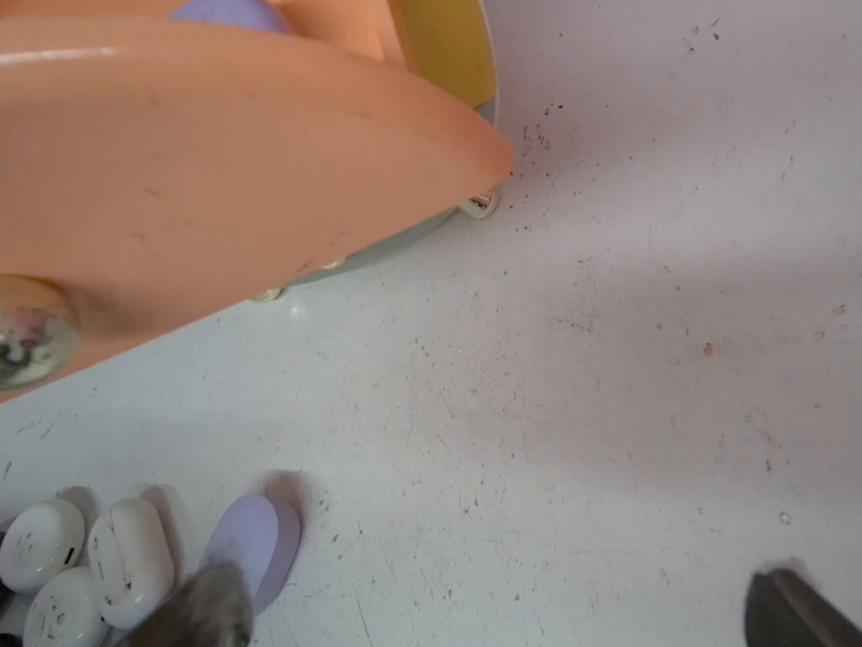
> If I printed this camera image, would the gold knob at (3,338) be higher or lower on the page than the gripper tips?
In the camera image, the gold knob at (3,338) appears higher than the gripper tips.
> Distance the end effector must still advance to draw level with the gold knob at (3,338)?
0.025 meters along the approach axis.
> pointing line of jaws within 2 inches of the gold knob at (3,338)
no
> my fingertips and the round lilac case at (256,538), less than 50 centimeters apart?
yes
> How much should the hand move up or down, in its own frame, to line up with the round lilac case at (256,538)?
Move the gripper 0.134 meters down.
